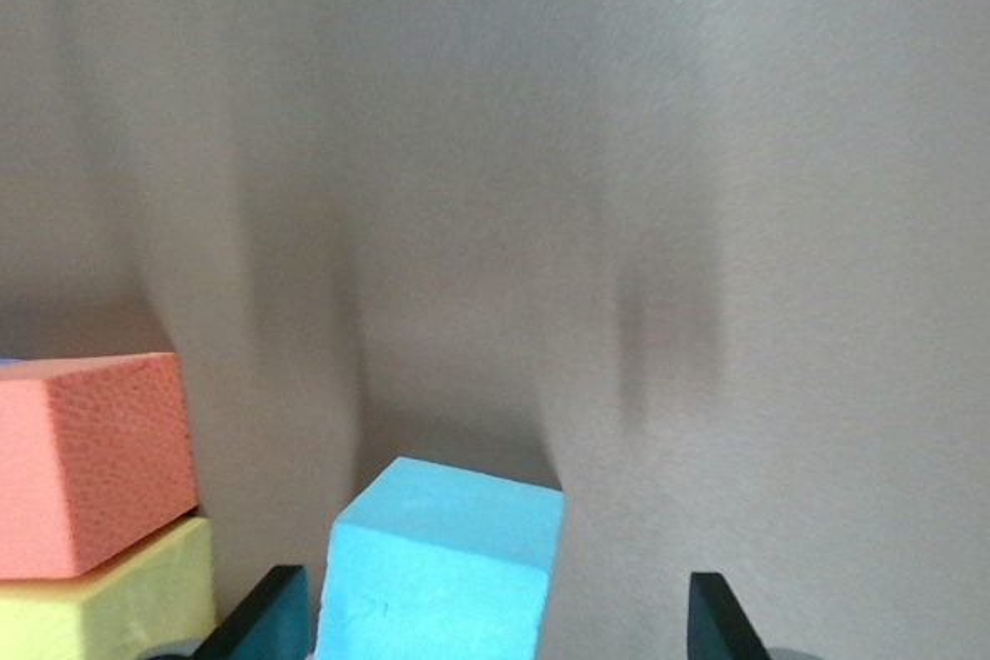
If y counts upward from the bottom of the image, does max(y of the pinkish-red block at x=94, y=435, y of the light blue block at x=440, y=553) equal the y of the pinkish-red block at x=94, y=435?
a) yes
b) no
a)
Suppose a coordinate system puts the pinkish-red block at x=94, y=435 at a higher x than the light blue block at x=440, y=553. Toward which image side, left or right, does x increase?
a) right
b) left
b)
Are both of these false from the camera's view: 'the pinkish-red block at x=94, y=435 is left of the gripper' and 'the gripper is right of the pinkish-red block at x=94, y=435'?
a) no
b) yes
a)
In OpenGL-style texture coordinates with v = 0 at the bottom of the image, which has the greater v, the pinkish-red block at x=94, y=435 or the light blue block at x=440, y=553?
a) the light blue block
b) the pinkish-red block
b)
